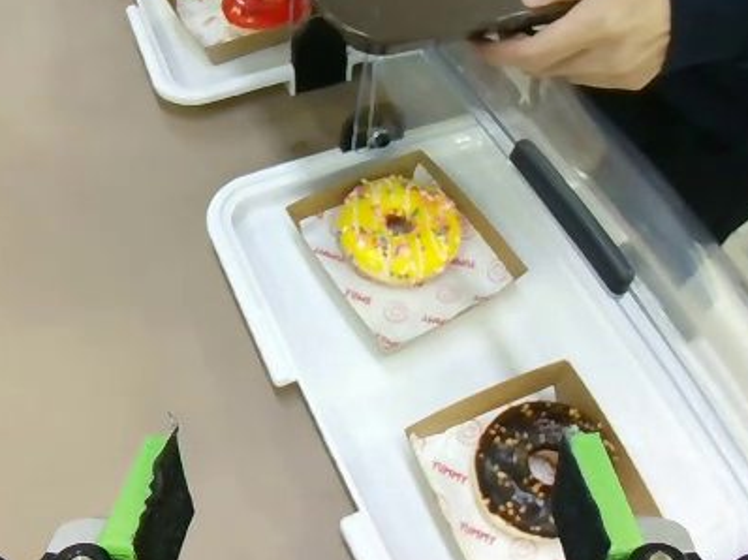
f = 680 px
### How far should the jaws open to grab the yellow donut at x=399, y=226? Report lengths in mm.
94

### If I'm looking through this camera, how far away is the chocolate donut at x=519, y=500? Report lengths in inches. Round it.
16

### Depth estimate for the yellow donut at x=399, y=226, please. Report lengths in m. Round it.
0.51

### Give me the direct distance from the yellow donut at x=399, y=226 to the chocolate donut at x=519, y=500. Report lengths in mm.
219

